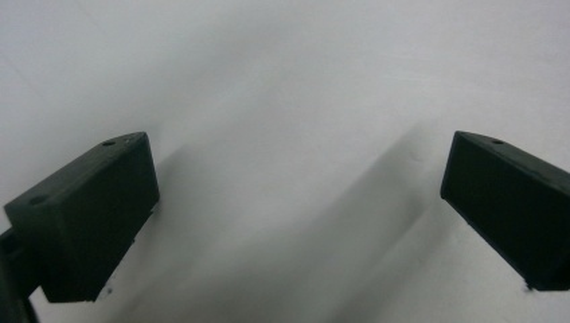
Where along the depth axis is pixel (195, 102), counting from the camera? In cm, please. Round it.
Pixel (195, 102) sits about 10 cm away.
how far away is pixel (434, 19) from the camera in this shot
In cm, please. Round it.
Its depth is about 12 cm.
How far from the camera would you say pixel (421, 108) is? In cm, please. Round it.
The depth is 11 cm.
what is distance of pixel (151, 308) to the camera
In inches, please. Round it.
Roughly 4 in.
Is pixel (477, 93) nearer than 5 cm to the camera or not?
nope
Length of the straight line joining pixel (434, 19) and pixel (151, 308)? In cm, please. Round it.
15 cm or so.
